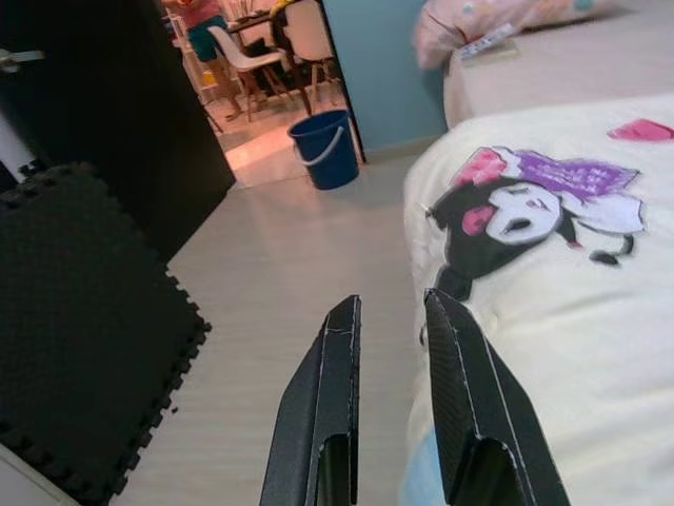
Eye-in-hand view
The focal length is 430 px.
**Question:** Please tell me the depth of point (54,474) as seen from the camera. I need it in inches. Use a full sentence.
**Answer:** Along the camera's viewing axis, point (54,474) is 34 inches out.

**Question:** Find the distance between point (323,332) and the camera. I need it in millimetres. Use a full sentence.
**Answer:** From the lens, point (323,332) is about 91 millimetres away.

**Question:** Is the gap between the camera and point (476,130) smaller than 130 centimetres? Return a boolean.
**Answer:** True

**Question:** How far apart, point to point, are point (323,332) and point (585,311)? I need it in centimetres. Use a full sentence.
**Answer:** distance from point (323,332) to point (585,311) is roughly 30 centimetres

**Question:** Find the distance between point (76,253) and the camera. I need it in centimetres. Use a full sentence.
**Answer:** The camera sees point (76,253) at a depth of 94 centimetres.

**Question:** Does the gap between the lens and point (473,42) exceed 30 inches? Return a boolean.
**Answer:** True

